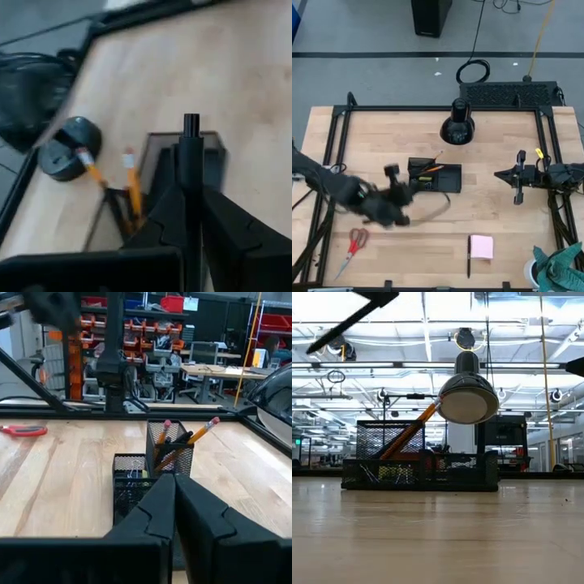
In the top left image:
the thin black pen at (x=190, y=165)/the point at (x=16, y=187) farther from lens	point at (x=16, y=187)
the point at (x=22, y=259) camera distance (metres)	0.037
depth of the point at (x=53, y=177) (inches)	18.9
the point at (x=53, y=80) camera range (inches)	11.3
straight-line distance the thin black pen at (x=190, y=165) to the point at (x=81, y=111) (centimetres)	49.9
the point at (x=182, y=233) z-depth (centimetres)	6.6
